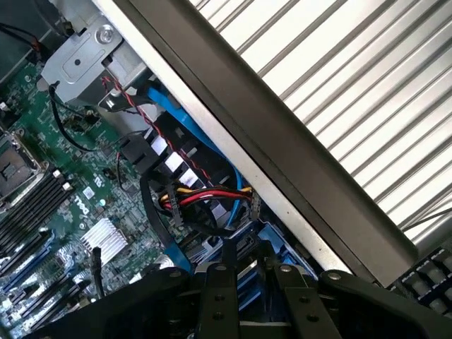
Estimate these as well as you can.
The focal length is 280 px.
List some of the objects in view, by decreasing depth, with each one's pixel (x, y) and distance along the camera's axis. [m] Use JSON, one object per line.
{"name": "green motherboard", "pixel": [94, 196], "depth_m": 0.350}
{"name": "silver heatsink", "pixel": [104, 235], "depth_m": 0.337}
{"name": "black cable", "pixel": [58, 120], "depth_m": 0.334}
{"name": "black cable", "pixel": [96, 260], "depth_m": 0.284}
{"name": "black cable", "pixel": [50, 24], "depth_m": 0.262}
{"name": "blue flat cable", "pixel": [180, 114], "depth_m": 0.182}
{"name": "black cable", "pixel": [164, 236], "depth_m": 0.159}

